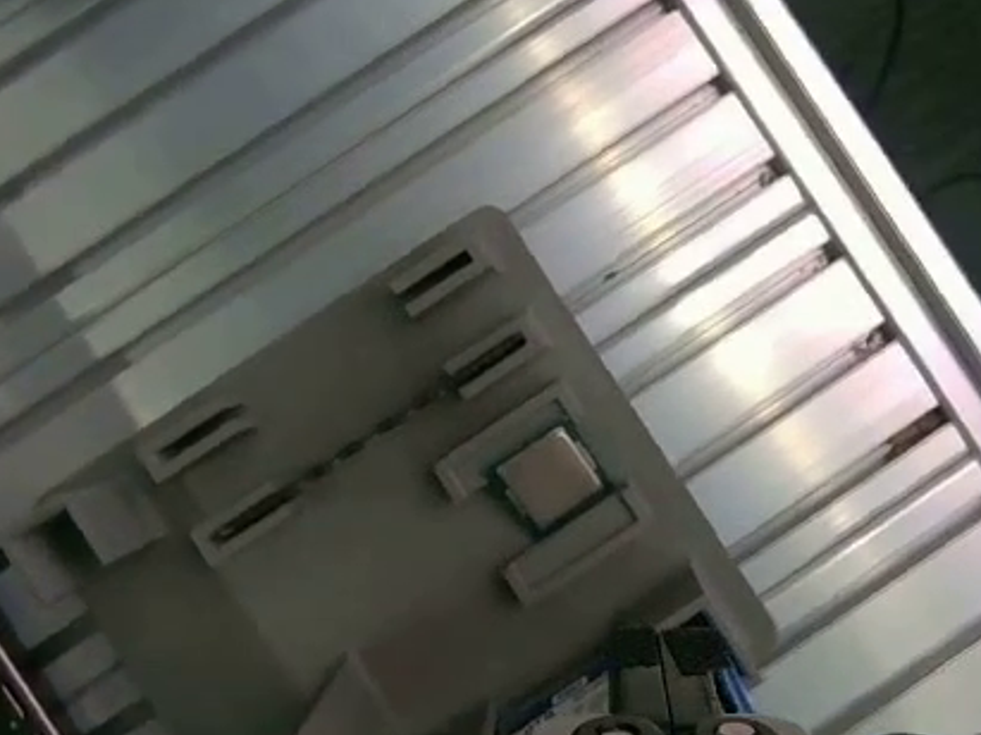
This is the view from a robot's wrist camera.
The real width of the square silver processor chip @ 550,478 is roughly 3 centimeters.
